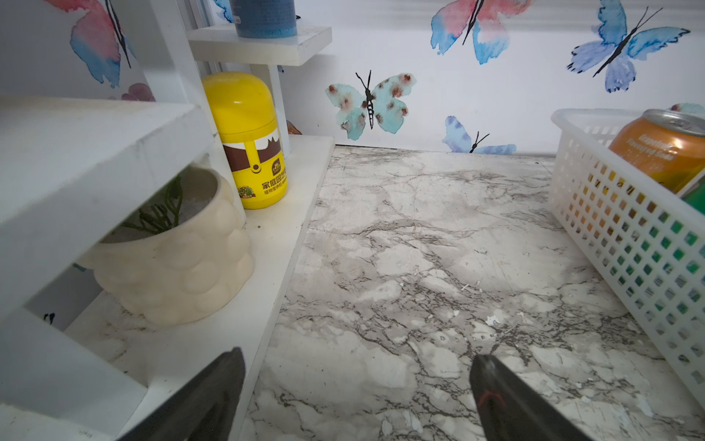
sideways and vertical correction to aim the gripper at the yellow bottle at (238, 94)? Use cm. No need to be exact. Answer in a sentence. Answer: Move 11 cm left and 9 cm up to align with the yellow bottle.
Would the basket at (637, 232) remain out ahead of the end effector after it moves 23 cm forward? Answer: No.
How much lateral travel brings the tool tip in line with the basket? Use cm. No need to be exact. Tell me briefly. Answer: 22 cm right, approximately.
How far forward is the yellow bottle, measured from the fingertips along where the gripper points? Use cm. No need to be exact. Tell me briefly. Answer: Close to 19 cm.
